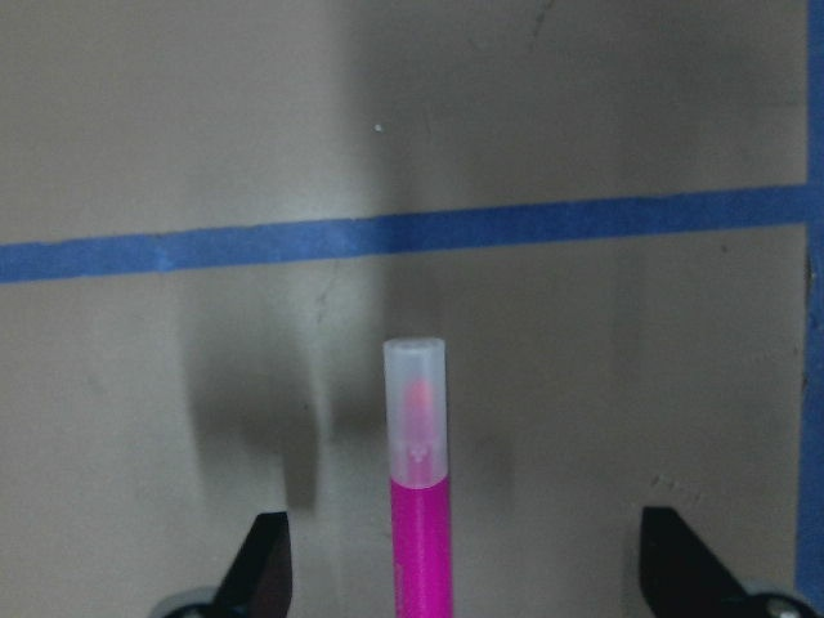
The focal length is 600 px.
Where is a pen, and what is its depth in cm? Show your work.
Position in the image: (413, 361)
Opposite edges: (390, 479), (446, 477)
Size in the image = sqrt((446 - 390)**2 + (479 - 477)**2) = 56 px
Actual size ~ 1.5 cm
Depth = focal length * actual size / size in the image = 600 * 1.5 / 56 = 16.1 cm
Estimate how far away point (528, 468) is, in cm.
16.6
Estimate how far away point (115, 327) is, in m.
0.156
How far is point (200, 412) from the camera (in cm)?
16.1
